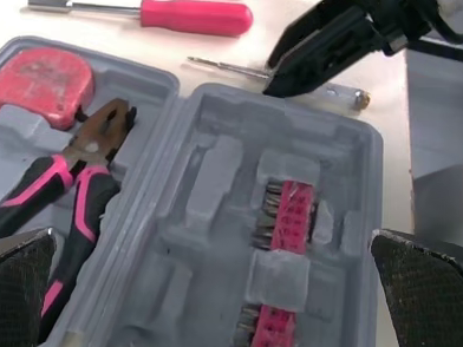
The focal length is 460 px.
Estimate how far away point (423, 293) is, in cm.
8.3
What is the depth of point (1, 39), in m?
0.341
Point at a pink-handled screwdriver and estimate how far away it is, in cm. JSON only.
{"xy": [188, 15], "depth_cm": 35.2}
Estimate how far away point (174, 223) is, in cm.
23.8
